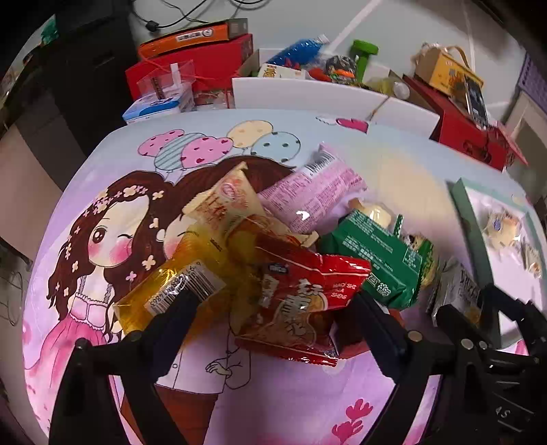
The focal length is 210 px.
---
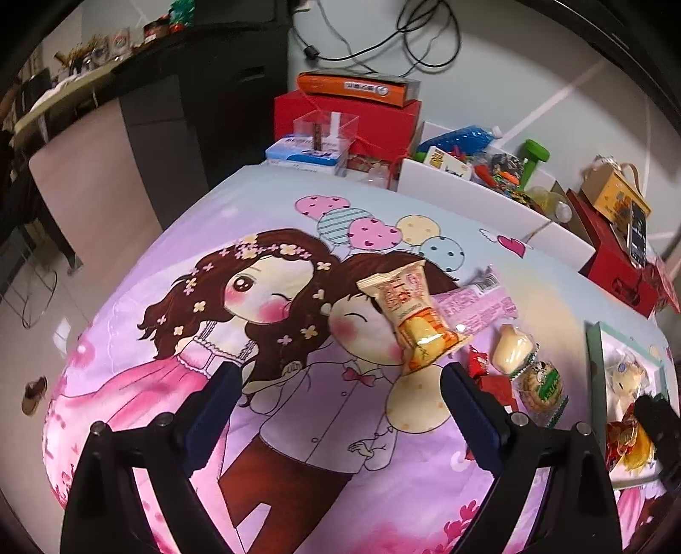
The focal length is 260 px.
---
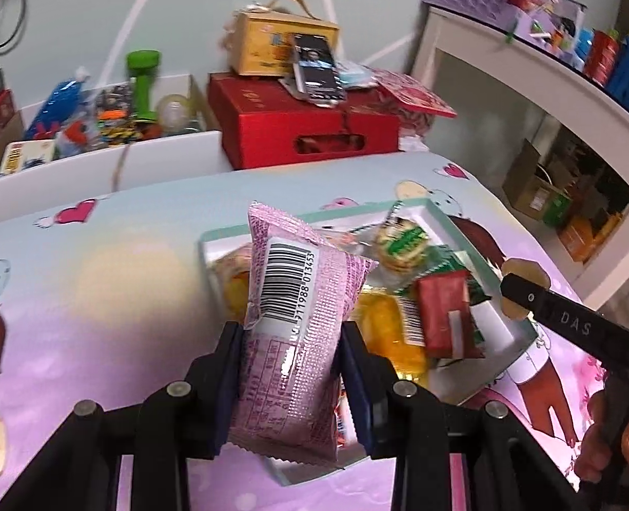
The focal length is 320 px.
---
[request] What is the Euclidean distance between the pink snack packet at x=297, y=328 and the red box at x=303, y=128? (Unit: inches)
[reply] Roughly 18 in
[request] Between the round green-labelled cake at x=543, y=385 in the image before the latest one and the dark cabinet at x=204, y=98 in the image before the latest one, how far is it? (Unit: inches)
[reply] Roughly 25 in
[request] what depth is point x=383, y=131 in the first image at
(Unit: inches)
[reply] Roughly 11 in
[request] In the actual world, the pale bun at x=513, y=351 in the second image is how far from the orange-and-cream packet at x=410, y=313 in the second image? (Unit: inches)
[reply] Roughly 5 in
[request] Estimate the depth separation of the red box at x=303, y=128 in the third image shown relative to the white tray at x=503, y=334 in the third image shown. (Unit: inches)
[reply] Roughly 8 in
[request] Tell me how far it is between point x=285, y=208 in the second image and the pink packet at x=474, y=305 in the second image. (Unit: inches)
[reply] Roughly 10 in
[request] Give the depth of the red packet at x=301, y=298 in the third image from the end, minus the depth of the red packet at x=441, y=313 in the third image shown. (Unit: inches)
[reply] -5 in
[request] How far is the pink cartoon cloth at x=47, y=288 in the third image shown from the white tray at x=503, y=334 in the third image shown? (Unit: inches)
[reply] Roughly 19 in
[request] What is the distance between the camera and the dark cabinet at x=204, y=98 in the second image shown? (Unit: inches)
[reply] Roughly 13 in
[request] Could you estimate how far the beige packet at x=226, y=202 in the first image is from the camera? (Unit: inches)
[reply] Roughly 6 in
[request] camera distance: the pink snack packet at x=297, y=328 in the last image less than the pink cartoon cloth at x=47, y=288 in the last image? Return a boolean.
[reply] True
